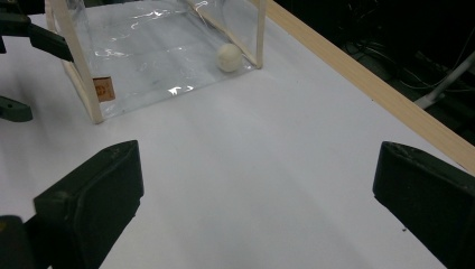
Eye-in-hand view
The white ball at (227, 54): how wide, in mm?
~36 mm
